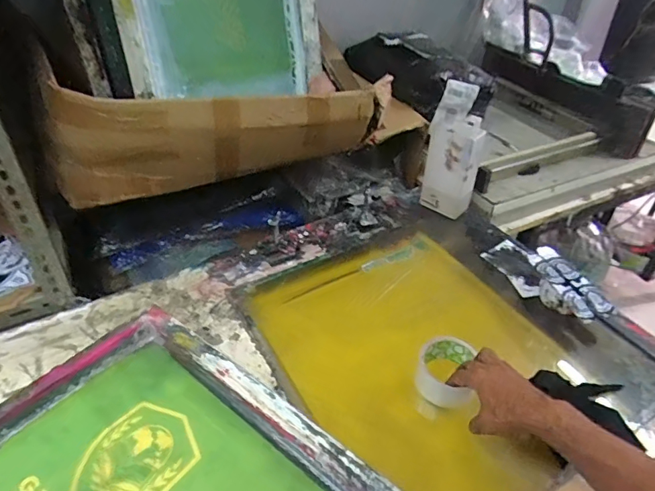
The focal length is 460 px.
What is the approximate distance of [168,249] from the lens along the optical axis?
3.635ft

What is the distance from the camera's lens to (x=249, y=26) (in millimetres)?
916

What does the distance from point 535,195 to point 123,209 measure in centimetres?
94.7

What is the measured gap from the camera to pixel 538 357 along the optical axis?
0.760 meters

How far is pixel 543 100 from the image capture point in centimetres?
130.7

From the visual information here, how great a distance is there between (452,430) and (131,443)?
44.2 cm

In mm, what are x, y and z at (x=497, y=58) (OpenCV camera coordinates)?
(522, -573, 1418)

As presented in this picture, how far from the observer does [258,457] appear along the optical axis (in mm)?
613

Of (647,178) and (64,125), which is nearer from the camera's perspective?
(64,125)

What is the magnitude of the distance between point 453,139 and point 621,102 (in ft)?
1.893

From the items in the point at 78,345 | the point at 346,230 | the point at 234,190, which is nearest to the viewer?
the point at 78,345

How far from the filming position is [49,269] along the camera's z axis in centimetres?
75.9

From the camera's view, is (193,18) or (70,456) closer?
(70,456)

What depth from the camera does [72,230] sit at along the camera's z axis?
983 millimetres

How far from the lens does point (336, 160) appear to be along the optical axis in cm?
115.8

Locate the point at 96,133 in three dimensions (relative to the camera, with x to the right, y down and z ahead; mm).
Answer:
(-377, -184, 755)

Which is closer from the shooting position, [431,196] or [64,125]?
[64,125]

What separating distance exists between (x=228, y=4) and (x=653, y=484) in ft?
3.149

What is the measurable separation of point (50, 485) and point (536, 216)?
1046mm

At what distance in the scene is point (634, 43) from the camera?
65.72 inches

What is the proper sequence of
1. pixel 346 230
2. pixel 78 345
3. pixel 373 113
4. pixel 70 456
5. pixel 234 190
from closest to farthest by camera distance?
1. pixel 70 456
2. pixel 78 345
3. pixel 373 113
4. pixel 346 230
5. pixel 234 190

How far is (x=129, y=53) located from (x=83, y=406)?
0.582m

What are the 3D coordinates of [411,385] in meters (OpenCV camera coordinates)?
(0.132, 0.220, 0.725)
